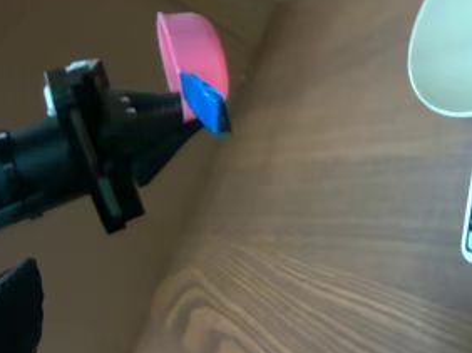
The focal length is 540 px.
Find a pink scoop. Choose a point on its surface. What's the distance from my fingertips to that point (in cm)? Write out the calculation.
Where the fingertips would meet: pixel (304, 296), depth ≈ 9.5 cm
Pink scoop: pixel (189, 46), depth ≈ 33.8 cm
Forward = object depth - fingertip depth = 33.8 - 9.5 = 24.3 cm
Right of the fingertips ≈ -7.2 cm
Down from the fingertips ≈ -6.7 cm
Straight-line distance = √(forward² + right² + down²) = √(24.3² + (-7.2)² + (-6.7)²) = 26.2 cm
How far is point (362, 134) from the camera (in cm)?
59.8
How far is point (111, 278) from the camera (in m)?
0.923
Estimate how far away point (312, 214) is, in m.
0.610
